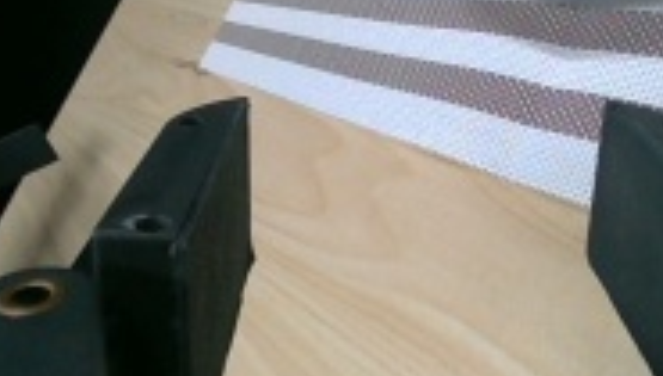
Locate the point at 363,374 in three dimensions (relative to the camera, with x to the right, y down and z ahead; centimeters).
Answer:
(0.9, 4.8, 20.9)

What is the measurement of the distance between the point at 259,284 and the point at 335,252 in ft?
0.123

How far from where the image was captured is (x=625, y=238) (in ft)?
0.312

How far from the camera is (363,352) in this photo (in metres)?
0.212

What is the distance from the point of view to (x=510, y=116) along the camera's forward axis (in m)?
0.200

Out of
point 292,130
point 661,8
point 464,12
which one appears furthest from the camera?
point 292,130

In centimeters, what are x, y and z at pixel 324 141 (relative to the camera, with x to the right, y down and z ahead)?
(-0.2, -1.6, 26.6)

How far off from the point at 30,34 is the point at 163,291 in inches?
43.49

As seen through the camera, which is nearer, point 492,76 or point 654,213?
point 654,213

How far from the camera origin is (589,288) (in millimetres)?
164

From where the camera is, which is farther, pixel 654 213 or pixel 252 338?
pixel 252 338

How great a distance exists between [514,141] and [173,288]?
13.9 centimetres

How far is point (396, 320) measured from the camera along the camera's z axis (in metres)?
0.206

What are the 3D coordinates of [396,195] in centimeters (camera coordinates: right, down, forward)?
(1.9, 0.2, 22.5)

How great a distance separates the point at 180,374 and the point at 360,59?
201 millimetres

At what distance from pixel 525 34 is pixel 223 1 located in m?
0.217

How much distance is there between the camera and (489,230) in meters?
0.192

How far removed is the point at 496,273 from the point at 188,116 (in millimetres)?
109

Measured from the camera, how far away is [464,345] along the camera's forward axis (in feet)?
0.607

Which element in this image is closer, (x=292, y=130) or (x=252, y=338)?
(x=252, y=338)

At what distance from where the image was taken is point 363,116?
9.91 inches

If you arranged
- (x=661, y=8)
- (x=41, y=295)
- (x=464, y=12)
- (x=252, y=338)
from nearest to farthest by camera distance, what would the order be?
1. (x=41, y=295)
2. (x=661, y=8)
3. (x=464, y=12)
4. (x=252, y=338)

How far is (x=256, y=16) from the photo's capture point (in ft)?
1.147
